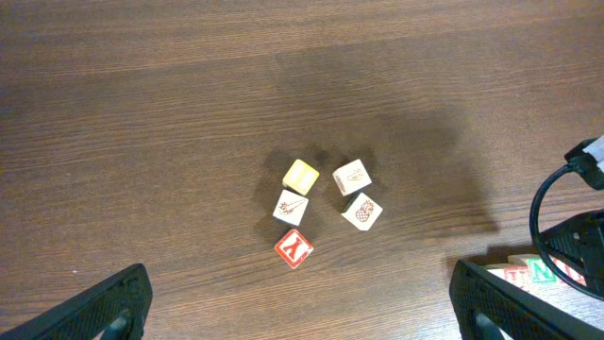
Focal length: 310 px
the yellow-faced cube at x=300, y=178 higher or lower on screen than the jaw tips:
higher
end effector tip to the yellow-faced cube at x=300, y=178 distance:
243 mm
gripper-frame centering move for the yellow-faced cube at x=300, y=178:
left 3 mm, then down 83 mm
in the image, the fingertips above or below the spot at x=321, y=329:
above
